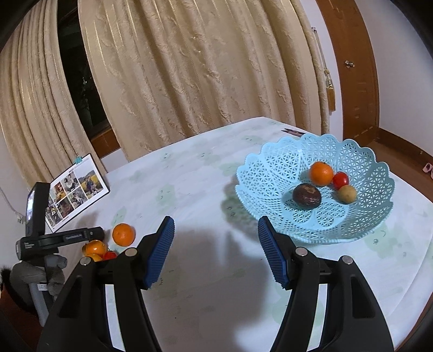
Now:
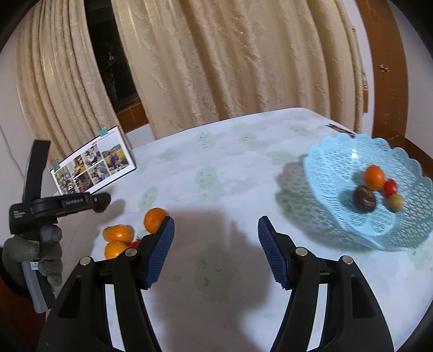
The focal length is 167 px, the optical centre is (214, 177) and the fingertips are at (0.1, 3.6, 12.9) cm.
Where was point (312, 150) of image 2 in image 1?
[250, 158]
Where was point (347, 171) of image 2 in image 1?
[293, 172]
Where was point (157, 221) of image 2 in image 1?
[122, 234]
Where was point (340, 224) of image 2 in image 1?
[281, 223]
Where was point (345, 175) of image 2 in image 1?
[291, 176]
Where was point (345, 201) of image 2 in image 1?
[290, 200]
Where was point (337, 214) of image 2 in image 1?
[278, 214]
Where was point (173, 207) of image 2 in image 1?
[137, 222]
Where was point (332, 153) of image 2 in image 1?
[275, 157]
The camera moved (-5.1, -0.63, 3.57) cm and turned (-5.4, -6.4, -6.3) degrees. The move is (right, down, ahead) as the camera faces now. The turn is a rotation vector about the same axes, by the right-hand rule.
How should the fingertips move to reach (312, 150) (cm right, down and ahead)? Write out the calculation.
In image 1: (250, 158)
Lens distortion: too large to triangulate
Depth by eye ≈ 19.8 cm
Right of the camera ≈ 13.4 cm
Down from the camera ≈ -3.6 cm
From the fingertips = (right, down, depth) - fingertips = (13.4, -3.6, 19.8) - (0.1, 3.6, 12.9) = (13.3, -7.2, 6.9) cm
Between the fingers? no
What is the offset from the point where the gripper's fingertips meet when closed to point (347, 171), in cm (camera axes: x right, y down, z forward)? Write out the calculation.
In image 1: (293, 172)
Lens distortion: too large to triangulate
Depth by eye ≈ 20.4 cm
Right of the camera ≈ 21.2 cm
Down from the camera ≈ -0.9 cm
From the fingertips = (right, down, depth) - fingertips = (21.2, -0.9, 20.4) - (0.1, 3.6, 12.9) = (21.1, -4.5, 7.5) cm
Between the fingers? no
